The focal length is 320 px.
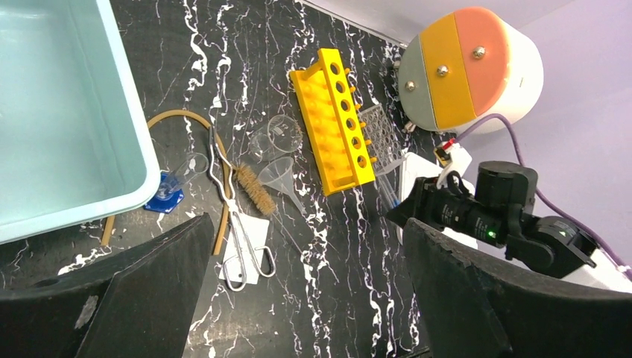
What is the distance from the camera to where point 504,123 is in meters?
0.645

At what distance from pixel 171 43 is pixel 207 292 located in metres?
0.361

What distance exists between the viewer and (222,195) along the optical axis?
0.464 meters

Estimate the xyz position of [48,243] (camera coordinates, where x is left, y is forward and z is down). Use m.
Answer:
(0.286, 0.347, 0.067)

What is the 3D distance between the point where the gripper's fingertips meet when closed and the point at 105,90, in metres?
0.305

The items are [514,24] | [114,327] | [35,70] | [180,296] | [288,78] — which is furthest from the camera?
[514,24]

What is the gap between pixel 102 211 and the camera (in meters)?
0.258

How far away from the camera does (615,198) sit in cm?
64.0

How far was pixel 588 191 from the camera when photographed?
26.58 inches

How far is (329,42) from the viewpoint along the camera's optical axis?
665mm

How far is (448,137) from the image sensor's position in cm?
86.5

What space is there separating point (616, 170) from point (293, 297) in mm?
689

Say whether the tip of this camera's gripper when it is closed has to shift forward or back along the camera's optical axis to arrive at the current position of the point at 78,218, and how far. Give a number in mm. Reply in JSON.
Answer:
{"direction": "forward", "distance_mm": 98}

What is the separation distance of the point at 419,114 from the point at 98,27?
591 mm

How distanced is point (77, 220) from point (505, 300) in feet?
0.938

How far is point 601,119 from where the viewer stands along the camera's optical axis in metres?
0.664

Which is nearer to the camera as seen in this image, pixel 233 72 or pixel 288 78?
pixel 233 72

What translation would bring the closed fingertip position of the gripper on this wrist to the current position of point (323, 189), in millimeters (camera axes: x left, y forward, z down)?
(-26, 433, -4)

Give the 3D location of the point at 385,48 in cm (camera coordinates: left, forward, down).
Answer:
(-18.3, 77.6, -32.2)

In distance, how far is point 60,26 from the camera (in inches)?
15.05

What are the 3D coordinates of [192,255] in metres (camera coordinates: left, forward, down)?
(0.046, 0.126, 0.029)

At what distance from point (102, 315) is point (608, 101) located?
0.905 m

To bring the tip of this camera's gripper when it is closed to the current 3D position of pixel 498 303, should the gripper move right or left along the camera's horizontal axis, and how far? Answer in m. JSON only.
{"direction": "right", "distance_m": 0.045}

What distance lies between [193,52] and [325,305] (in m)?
0.455

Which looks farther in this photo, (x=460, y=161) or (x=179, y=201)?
(x=460, y=161)

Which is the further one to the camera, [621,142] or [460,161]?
[621,142]

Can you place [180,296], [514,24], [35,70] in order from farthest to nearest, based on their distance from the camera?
[514,24]
[35,70]
[180,296]
